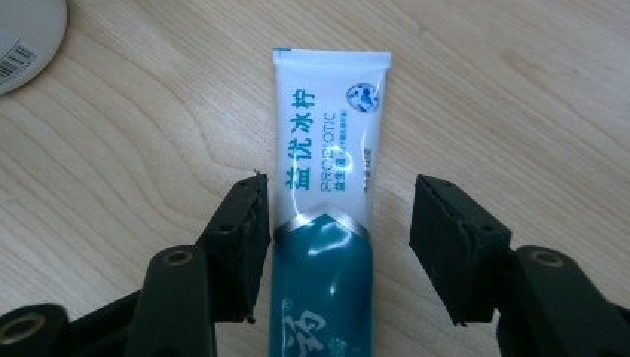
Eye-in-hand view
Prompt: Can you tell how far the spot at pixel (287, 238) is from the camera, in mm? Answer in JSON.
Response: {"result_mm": 104}

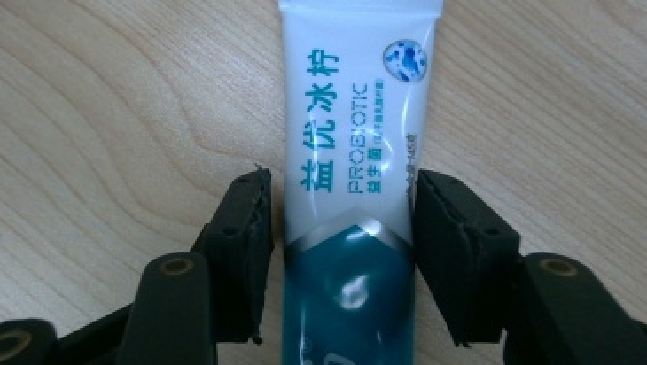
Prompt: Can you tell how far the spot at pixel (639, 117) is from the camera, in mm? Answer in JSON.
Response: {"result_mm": 117}

